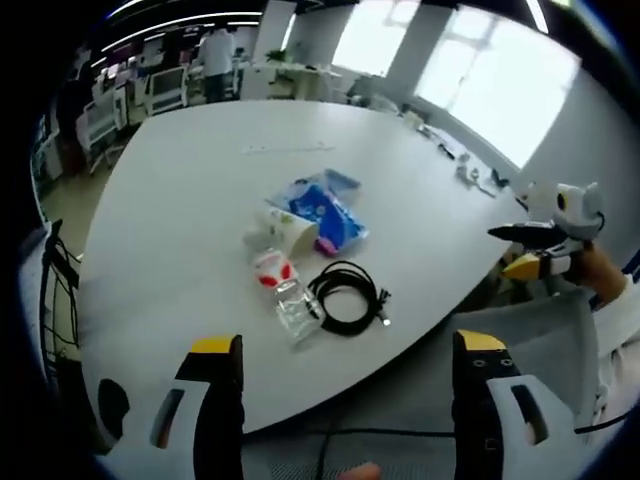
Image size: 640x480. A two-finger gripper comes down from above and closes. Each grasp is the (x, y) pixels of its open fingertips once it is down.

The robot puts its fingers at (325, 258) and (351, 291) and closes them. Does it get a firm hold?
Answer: No

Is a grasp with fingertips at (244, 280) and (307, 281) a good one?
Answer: Yes

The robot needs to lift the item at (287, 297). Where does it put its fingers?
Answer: [[337, 257], [337, 297]]

